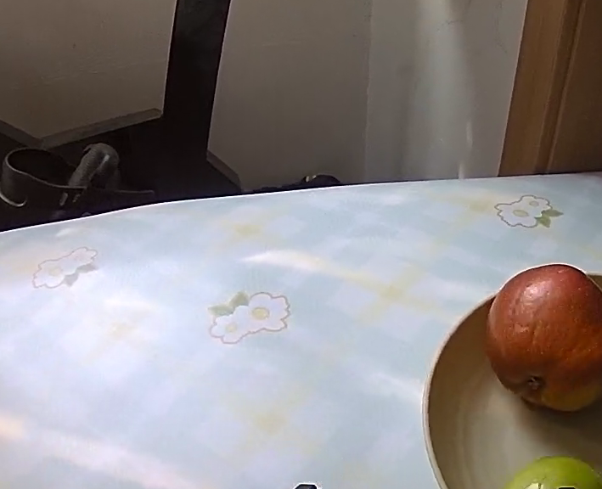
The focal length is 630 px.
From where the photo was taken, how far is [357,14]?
3.277 feet

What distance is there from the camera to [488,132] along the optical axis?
0.602 m

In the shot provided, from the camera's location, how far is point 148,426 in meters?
0.293

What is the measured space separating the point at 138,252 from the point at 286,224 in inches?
3.85

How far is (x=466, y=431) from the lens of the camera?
26.5 centimetres

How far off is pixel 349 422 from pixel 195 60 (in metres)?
0.542

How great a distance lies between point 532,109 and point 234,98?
65.2 cm

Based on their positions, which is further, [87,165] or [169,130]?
[169,130]

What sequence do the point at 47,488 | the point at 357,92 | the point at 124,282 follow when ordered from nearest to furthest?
1. the point at 47,488
2. the point at 124,282
3. the point at 357,92

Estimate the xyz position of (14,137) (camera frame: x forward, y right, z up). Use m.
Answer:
(0.715, -0.352, 0.139)

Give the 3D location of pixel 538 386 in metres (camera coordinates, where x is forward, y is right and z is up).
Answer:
(0.249, 0.100, -0.059)

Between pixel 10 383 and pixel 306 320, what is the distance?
17.1 cm

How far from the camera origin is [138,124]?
29.67 inches

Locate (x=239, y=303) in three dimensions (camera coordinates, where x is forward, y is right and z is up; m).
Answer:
(0.357, -0.035, -0.032)

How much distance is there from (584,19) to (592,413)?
0.290 m

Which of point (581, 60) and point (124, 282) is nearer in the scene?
point (124, 282)

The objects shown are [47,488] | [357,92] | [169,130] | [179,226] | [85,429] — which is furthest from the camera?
[357,92]

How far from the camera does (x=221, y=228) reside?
0.417 meters

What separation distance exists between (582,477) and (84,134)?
0.710m

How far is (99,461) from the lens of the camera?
0.914 ft

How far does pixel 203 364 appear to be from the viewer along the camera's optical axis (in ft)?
1.059

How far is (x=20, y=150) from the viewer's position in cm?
58.7

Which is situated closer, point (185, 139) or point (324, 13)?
point (185, 139)
